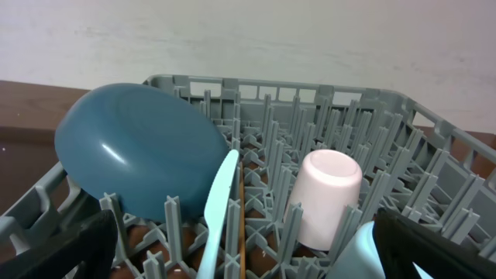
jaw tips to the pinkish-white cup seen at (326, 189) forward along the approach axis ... 11.9 centimeters
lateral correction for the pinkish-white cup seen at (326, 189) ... right
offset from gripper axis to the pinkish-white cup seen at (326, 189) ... right by 7.4 centimeters and down by 6.7 centimeters
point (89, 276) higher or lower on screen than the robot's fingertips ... lower
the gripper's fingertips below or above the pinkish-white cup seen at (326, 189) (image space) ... below
